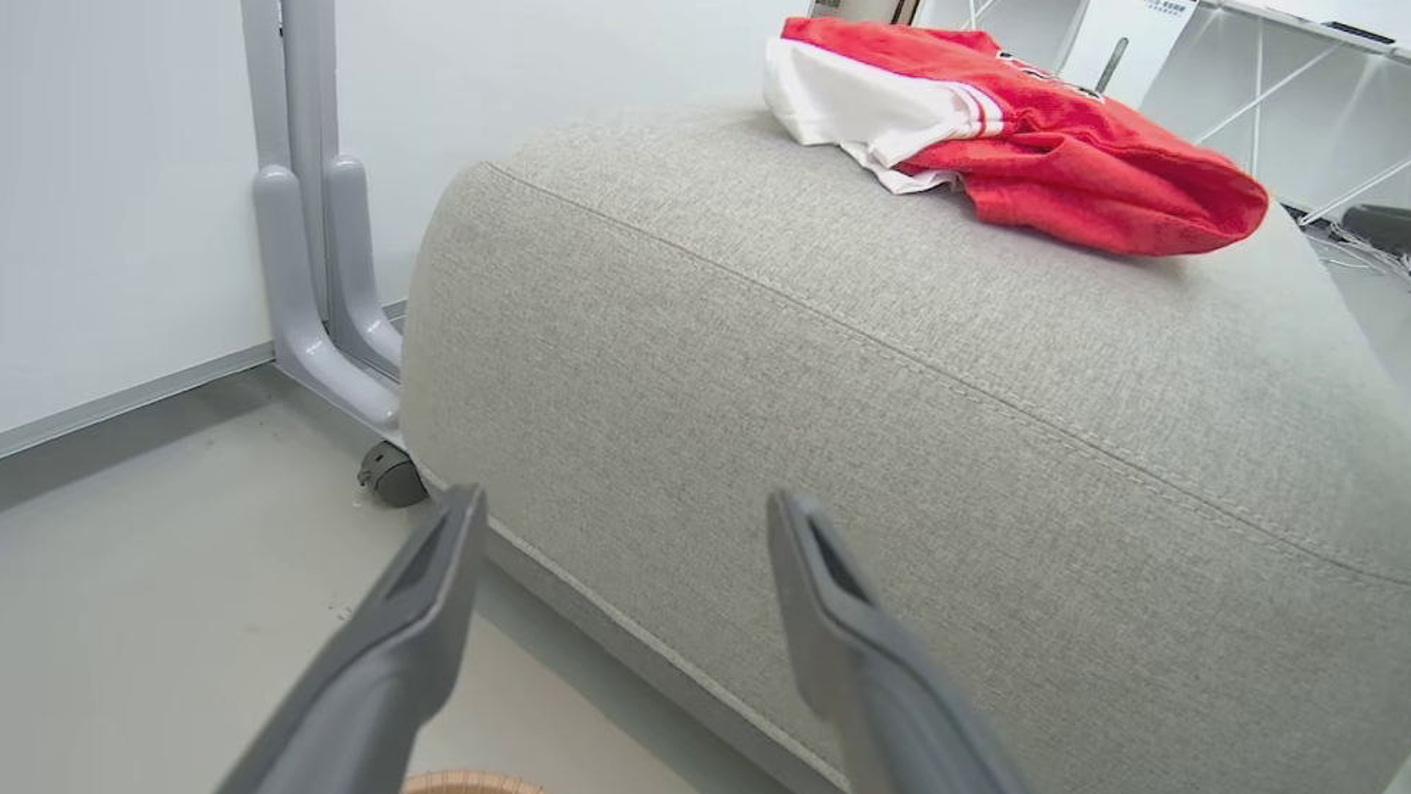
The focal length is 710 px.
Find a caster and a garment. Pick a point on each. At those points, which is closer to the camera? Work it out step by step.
Caster: pixel (391, 474), depth ≈ 59.2 cm
Garment: pixel (939, 111), depth ≈ 37.0 cm
Comparison: 37.0 < 59.2
Closer to the camera: garment
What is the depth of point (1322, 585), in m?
0.236
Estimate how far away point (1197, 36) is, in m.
2.454
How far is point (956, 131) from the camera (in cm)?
36.5
